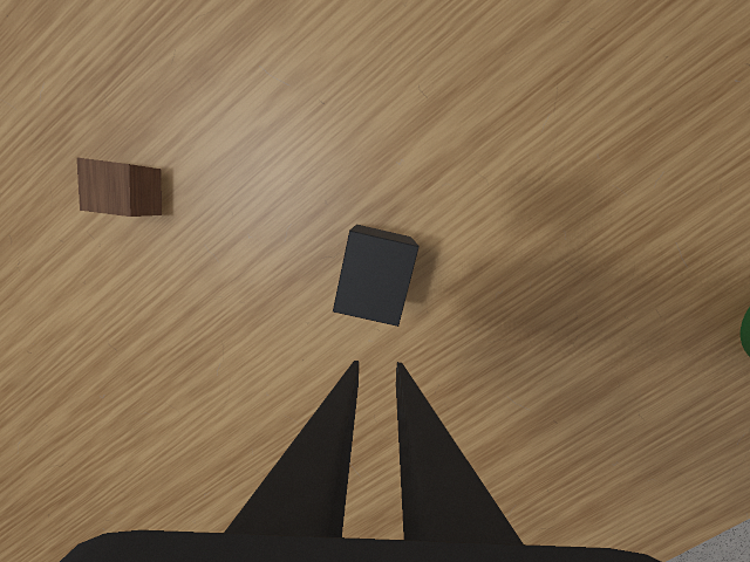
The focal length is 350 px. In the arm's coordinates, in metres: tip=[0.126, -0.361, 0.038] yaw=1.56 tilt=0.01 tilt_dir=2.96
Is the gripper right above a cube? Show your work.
Cube: at (118, 189)
Spot straight below the gripper: (379, 297)
Offset right in the picture ≈ -0.213 m
Offset up in the picture ≈ 0.076 m
Picture right, in the arm's axes = (cos(yaw), sin(yaw)) = (cos(1.56), sin(1.56)) = (0.011, 1.000)
Picture up, in the arm's axes = (-sin(yaw), cos(yaw)) = (-1.000, 0.011)
Move = offset right × picture right + offset up × picture up = -0.213 × (0.011, 1.000) + 0.076 × (-1.000, 0.011) = (-0.078, -0.212) m
Goal = tip + move = (0.126, -0.361) + (-0.078, -0.212) = (0.048, -0.573) m
Length of the move = √((-0.078)² + (-0.212)²) = 0.226 m
Lined up (within 0.02 m)? 0.226 ≥ 0.02, so no
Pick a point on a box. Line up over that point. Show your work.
Box: at (375, 274)
Spot straight below the gripper: (379, 297)
Offset right in the picture ≈ -0.003 m
Offset up in the picture ≈ 0.018 m
Picture right, in the arm's axes = (cos(yaw), sin(yaw)) = (cos(1.56), sin(1.56)) = (0.011, 1.000)
Picture up, in the arm's axes = (-sin(yaw), cos(yaw)) = (-1.000, 0.011)
Move = offset right × picture right + offset up × picture up = -0.003 × (0.011, 1.000) + 0.018 × (-1.000, 0.011) = (-0.018, -0.003) m
Goal = tip + move = (0.126, -0.361) + (-0.018, -0.003) = (0.108, -0.364) m
Length of the move = √((-0.018)² + (-0.003)²) = 0.018 m
Lined up to begin with (within 0.02 m)? 0.018 < 0.02, so yes
